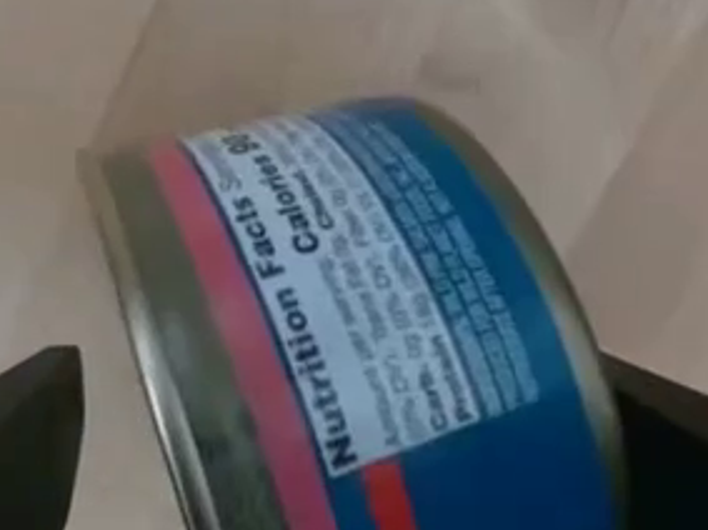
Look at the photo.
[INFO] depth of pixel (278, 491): 7.1 cm
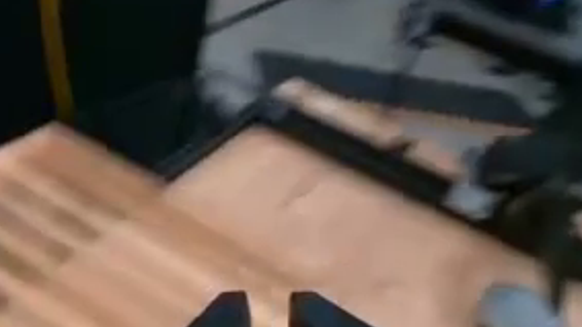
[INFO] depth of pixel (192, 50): 215.0 cm
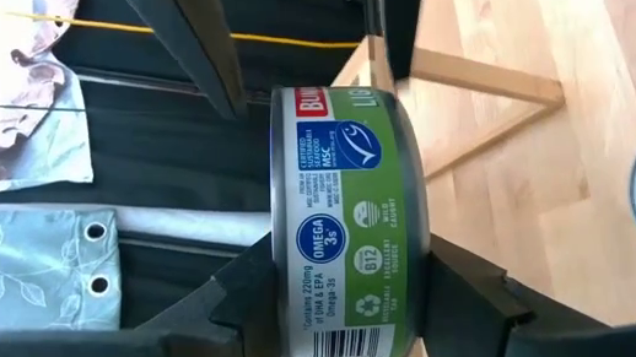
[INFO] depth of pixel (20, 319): 98.1 cm
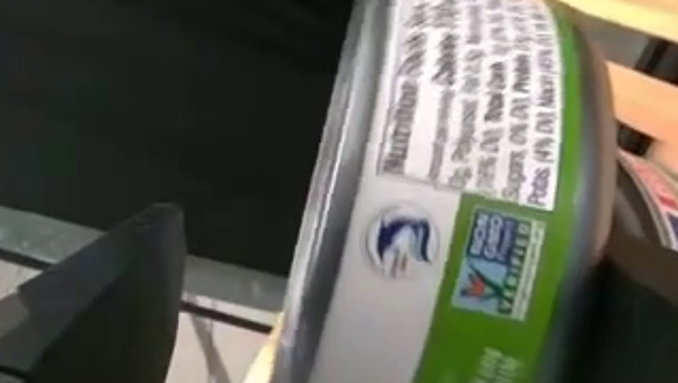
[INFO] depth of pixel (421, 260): 8.4 cm
